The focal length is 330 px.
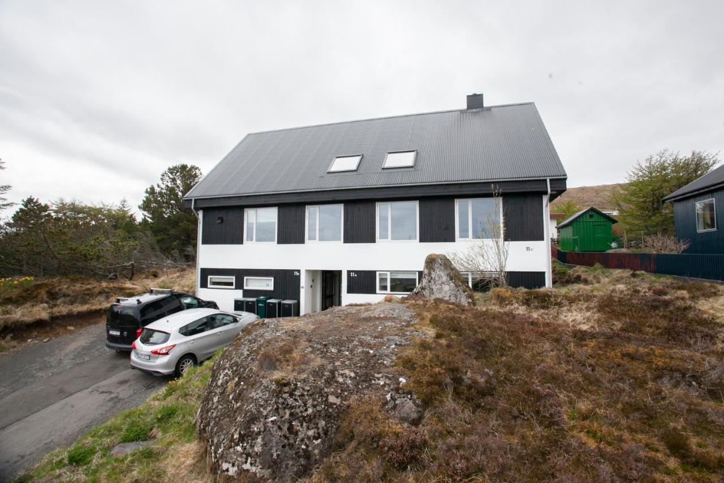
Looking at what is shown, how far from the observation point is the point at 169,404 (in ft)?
18.1

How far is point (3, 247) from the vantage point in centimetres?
1647

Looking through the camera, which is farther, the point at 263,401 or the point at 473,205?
the point at 473,205

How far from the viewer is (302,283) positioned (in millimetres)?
13102

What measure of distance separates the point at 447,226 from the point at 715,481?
31.8 feet

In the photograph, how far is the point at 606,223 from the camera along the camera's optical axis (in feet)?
73.8

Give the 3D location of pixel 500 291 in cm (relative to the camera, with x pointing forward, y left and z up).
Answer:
(767, -325, -116)

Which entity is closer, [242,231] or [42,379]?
[42,379]

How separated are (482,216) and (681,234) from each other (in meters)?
11.9

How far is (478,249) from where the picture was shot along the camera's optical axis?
434 inches

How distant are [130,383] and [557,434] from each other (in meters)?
9.45

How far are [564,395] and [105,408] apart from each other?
863 centimetres

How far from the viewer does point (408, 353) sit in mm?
4133

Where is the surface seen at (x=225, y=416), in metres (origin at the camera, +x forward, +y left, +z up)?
(3.51, 1.46, -1.87)

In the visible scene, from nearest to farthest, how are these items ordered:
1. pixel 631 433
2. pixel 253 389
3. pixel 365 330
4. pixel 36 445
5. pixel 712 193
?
pixel 631 433, pixel 253 389, pixel 365 330, pixel 36 445, pixel 712 193

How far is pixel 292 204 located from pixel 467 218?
6912 mm

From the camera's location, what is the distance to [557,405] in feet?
10.1

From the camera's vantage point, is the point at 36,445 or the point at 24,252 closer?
the point at 36,445

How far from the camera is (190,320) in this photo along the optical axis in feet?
28.5

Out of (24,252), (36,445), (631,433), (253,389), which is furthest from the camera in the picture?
(24,252)

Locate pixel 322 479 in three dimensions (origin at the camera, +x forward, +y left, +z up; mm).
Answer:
(2787, 334, -2019)

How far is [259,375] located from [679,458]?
369cm

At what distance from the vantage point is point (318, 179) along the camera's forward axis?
13.5 meters
